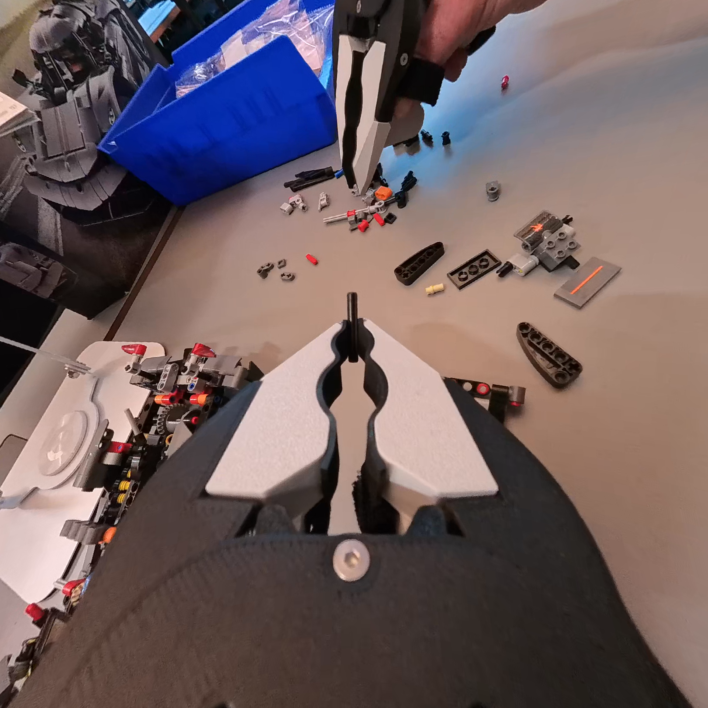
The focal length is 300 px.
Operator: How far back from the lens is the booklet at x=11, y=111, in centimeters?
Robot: It's about 21.2cm away.
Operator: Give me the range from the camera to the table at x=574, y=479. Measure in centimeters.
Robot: 13.9cm from the camera.
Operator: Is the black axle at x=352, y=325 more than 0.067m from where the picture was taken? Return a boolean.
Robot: true
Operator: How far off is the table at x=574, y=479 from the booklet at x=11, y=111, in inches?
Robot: Close to 16.7in.
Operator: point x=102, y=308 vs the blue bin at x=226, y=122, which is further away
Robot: Point x=102, y=308 sits farther back.
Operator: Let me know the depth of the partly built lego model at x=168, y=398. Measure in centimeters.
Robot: It's roughly 23.5cm from the lens.
